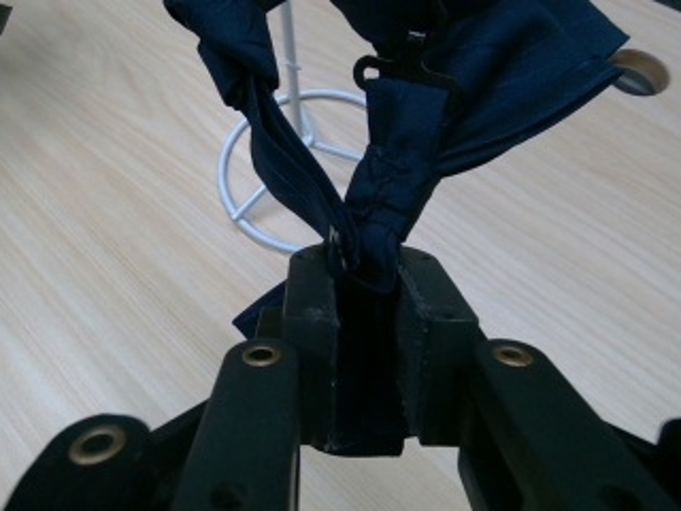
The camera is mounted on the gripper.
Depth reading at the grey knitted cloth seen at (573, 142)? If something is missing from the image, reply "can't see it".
can't see it
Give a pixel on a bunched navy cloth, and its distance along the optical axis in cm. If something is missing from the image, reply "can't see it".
(401, 182), 8.6 cm
